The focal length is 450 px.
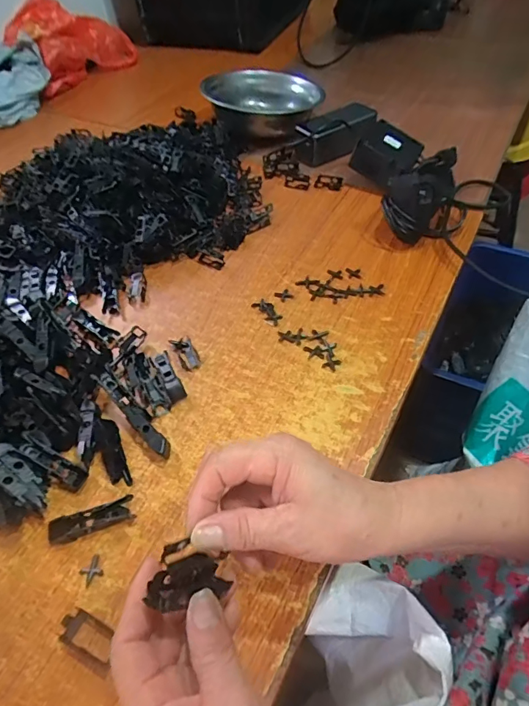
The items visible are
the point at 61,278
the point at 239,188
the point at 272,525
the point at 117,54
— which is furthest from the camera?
the point at 117,54

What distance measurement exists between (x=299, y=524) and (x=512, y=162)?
3.978 feet

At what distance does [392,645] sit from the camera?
0.382 meters

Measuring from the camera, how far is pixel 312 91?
0.842 metres

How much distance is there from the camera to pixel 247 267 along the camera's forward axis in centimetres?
57.7

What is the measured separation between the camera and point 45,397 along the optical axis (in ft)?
1.398

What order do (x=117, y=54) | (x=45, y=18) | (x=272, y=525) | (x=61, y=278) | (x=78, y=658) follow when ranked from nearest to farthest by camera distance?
1. (x=272, y=525)
2. (x=78, y=658)
3. (x=61, y=278)
4. (x=45, y=18)
5. (x=117, y=54)

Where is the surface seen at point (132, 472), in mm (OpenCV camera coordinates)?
(-118, 107, 404)

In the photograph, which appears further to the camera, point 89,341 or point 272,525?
point 89,341

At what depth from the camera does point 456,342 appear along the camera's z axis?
1.015 m

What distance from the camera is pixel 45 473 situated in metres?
0.389

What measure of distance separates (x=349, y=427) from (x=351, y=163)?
0.418 m

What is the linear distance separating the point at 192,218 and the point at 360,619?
1.602 feet

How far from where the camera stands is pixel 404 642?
37.6cm

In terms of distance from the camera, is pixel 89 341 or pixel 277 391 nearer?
pixel 277 391

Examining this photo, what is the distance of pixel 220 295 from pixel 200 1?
939mm

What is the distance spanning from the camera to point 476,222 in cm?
60.5

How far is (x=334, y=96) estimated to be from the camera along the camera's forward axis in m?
1.064

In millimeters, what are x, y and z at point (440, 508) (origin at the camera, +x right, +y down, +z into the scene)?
(106, 93, 272)

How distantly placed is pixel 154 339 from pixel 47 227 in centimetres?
24.4

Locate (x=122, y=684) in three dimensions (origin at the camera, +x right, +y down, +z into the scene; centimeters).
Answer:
(-7.2, 16.8, 23.0)

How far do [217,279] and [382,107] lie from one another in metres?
0.575

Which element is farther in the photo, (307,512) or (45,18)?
(45,18)
